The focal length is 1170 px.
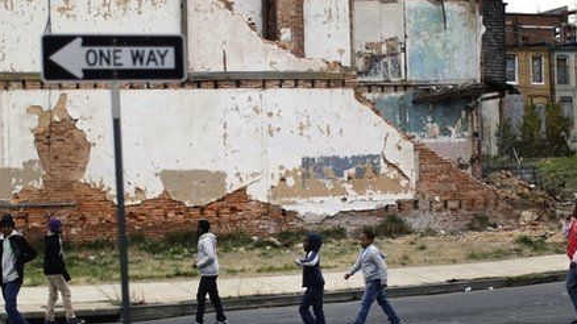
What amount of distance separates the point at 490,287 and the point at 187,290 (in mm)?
5515

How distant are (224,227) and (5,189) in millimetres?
5179

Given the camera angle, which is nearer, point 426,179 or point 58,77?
point 58,77

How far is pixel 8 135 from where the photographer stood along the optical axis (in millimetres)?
26109

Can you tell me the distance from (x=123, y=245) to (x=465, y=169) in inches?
1012

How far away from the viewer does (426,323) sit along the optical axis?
15.6 metres

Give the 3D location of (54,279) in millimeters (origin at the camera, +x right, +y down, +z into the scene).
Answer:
(-3316, 1672, 16509)

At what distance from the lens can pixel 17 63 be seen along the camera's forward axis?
86.4ft

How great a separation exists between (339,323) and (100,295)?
17.6ft

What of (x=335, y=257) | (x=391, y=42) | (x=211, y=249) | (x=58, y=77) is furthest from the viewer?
(x=391, y=42)

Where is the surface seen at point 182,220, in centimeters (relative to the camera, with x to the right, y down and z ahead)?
(-249, 138, 2742)

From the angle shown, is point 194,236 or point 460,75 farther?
point 460,75

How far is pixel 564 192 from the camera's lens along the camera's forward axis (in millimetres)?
36777

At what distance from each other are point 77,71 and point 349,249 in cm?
1981

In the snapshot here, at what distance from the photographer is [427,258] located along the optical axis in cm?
2489

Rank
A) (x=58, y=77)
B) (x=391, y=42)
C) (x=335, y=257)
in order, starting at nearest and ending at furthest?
(x=58, y=77), (x=335, y=257), (x=391, y=42)

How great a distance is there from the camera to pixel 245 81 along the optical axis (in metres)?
28.1

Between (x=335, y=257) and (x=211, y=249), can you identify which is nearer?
(x=211, y=249)

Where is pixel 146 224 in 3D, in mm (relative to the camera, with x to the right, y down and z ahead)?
(-3292, 1455, 27109)

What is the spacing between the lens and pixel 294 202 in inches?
1114

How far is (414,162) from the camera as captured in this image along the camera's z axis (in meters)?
29.4

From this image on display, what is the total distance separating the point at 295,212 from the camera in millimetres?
28304

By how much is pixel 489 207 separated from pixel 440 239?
7.12 ft
